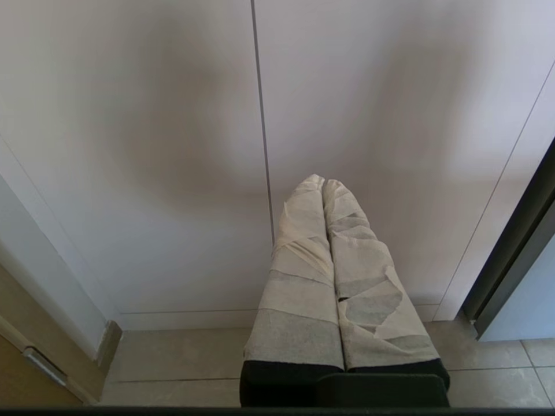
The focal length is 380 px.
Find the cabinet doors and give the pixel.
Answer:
[254,116]

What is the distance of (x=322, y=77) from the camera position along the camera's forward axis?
57.8cm

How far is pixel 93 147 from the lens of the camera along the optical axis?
65.7cm

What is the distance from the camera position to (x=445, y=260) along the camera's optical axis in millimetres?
909

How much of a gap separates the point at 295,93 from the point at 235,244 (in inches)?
15.26

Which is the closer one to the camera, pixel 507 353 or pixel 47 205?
pixel 47 205

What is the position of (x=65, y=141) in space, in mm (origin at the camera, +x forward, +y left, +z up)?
(645, 360, 113)

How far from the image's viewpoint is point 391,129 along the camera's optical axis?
643 millimetres

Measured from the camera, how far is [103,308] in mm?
1019

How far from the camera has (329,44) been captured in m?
0.544

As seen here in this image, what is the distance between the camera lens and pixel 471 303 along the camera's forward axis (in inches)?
41.80

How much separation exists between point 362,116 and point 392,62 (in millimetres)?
99

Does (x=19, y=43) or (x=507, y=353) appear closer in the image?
(x=19, y=43)

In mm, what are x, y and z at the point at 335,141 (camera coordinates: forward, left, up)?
(662, -101, 117)

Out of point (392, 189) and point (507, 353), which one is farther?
point (507, 353)

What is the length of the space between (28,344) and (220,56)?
0.641 m

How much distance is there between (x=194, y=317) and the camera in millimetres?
1077

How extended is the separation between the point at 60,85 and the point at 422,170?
62.9cm
